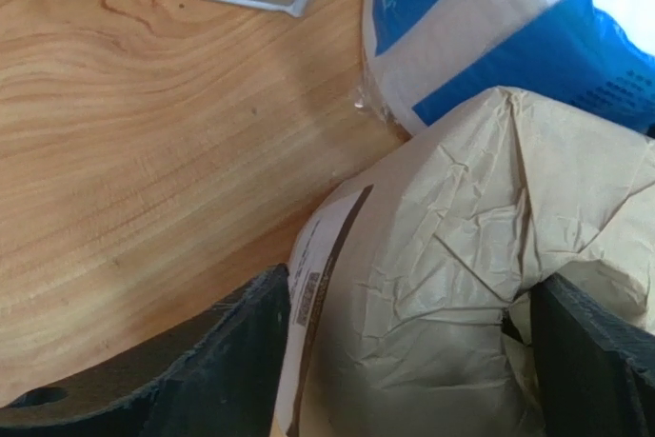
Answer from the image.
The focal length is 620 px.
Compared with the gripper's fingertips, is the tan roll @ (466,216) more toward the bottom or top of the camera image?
Top
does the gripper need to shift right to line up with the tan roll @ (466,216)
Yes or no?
Yes
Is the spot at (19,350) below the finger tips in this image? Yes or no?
Yes
